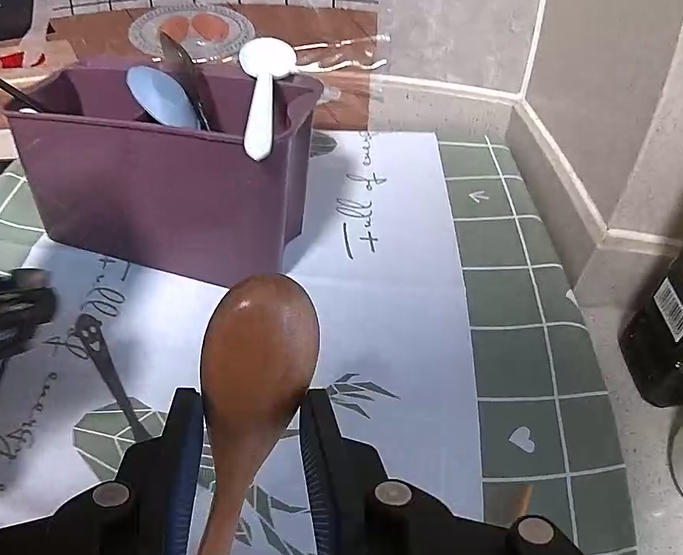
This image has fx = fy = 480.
1. Point (633, 126) is how far from the camera in centimetres?
approximately 25.2 cm
2. Judge whether the brown wooden spoon seen at (257, 345) lies more than 18 cm away from the camera. Write 1 for yes and 0 for no. It may not be in the frame, in which case answer "missing".
0
3. Now find how far point (167, 246) is from point (596, 240). Use centimetres.
approximately 27.4 cm
4. What's the camera depth reading for the white spoon seen at (266, 83) in centimetres? It may not be in the frame, in which case answer "missing".
approximately 24.2 cm
